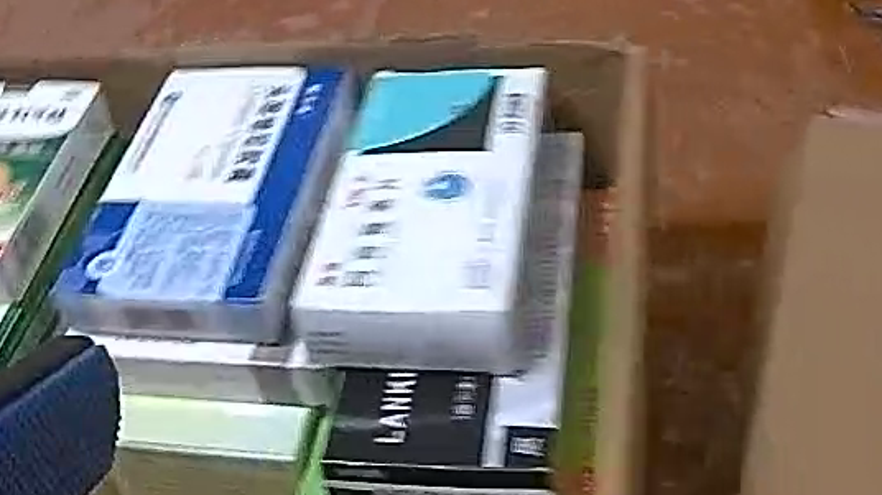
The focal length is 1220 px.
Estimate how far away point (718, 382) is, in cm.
42.3
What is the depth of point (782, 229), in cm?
44.8
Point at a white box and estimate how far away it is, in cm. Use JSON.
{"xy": [423, 229], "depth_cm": 35.3}
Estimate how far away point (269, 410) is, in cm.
35.7
